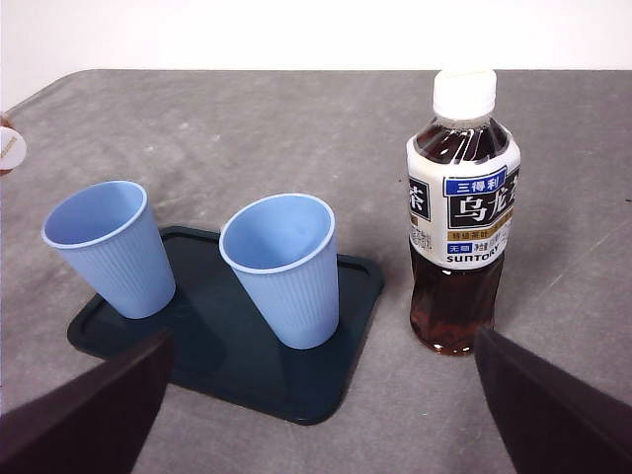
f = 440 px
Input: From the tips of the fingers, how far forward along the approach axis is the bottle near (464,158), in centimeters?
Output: Looks like 12.4 cm.
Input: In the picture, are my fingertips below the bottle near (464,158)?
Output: Yes.
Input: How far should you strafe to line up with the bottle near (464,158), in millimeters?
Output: Maybe 72 mm to the right.
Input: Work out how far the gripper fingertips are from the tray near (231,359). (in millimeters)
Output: 263 mm, roughly.
